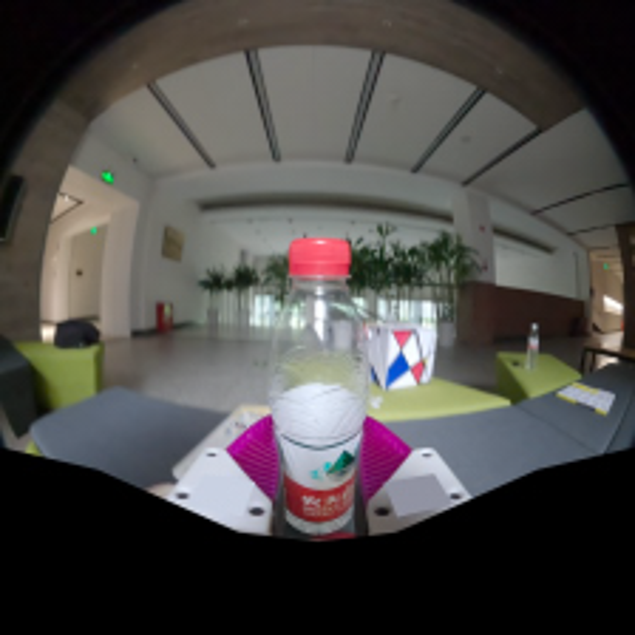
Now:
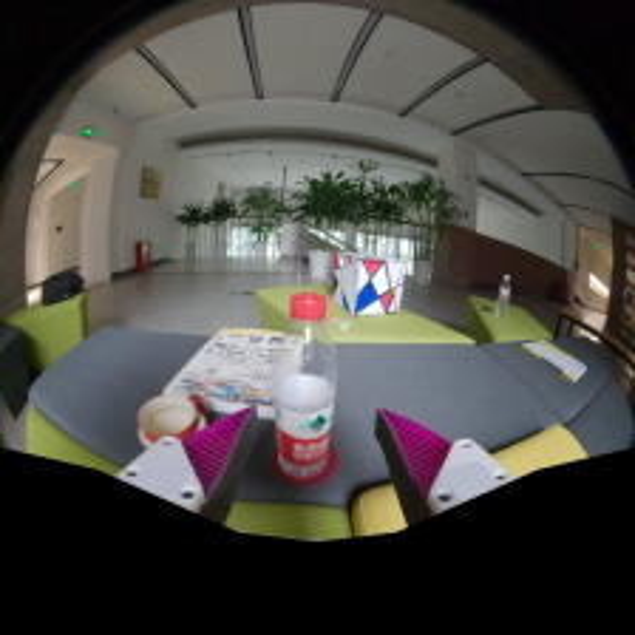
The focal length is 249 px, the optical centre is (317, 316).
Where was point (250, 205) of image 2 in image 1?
[273, 273]
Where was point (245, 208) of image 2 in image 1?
[267, 276]
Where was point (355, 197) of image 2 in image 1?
[376, 262]
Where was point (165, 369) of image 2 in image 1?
[178, 446]
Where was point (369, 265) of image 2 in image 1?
[400, 335]
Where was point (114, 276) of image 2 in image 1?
[134, 333]
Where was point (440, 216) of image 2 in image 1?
[460, 274]
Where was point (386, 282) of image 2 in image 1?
[418, 352]
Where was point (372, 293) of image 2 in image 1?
[403, 365]
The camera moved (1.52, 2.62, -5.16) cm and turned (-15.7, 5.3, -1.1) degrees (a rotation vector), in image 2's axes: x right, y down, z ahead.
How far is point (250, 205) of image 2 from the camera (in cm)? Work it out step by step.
Same point in image 1: (273, 273)
Lens distortion: too large to triangulate
Depth ≈ 542.3 cm
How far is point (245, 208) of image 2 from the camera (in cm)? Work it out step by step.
Same point in image 1: (267, 276)
Lens distortion: too large to triangulate
Depth ≈ 548.0 cm
